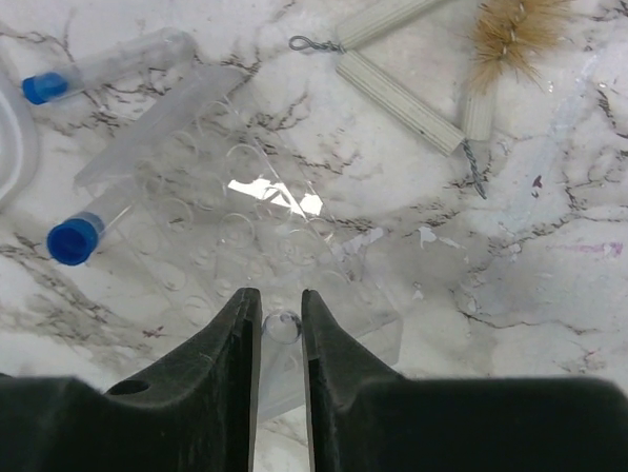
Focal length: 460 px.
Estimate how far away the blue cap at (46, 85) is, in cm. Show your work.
Real span ≈ 2.0 cm
Edge pixels: (25, 94), (65, 78)
Span in pixels = √((65 − 25)² + (94 − 78)²) = 43 px
Distance = focal length × real span / span in pixels = 460 × 2.0 / 43 = 21.4 cm
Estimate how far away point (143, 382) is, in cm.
7.5
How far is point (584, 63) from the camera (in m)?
0.159
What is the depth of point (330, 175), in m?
0.196
